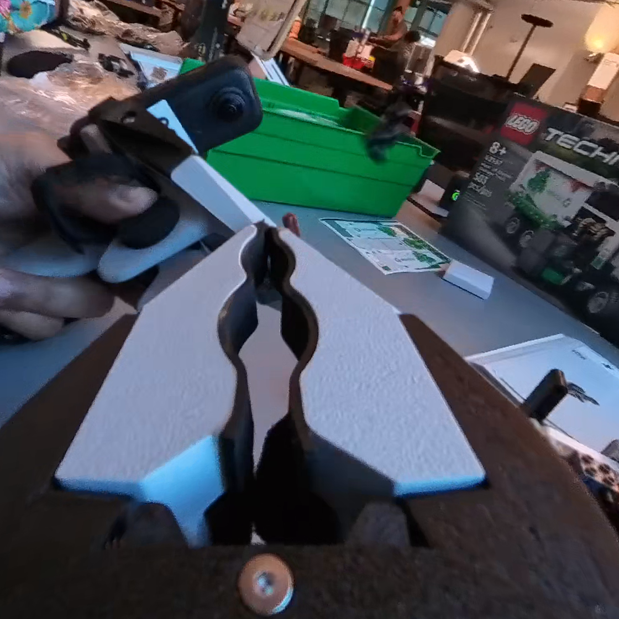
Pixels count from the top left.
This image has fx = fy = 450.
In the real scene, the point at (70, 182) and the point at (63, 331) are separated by 4.3 inches, point to point.
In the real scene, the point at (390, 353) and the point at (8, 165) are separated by 7.1 inches, point to point.
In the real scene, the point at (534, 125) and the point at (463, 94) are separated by 48.5 inches, point to point.
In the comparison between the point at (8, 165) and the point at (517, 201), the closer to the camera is the point at (8, 165).
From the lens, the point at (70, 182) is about 6.3 inches away.
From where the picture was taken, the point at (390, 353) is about 3.5 inches away.
